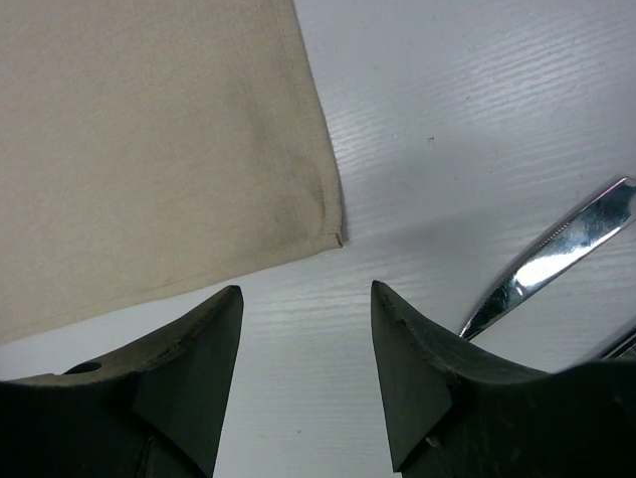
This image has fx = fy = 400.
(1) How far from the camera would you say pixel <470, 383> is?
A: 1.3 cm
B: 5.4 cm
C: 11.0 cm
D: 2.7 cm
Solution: B
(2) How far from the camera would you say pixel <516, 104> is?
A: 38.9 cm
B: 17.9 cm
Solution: B
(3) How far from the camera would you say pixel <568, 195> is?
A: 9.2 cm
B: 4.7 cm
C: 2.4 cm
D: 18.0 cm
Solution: D
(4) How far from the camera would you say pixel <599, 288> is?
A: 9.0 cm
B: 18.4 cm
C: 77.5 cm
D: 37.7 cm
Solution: B
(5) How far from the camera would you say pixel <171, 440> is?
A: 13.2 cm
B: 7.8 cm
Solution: B
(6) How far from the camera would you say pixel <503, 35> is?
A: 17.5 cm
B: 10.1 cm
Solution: A
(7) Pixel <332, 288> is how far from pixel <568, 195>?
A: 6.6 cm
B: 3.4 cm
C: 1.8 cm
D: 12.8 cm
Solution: D
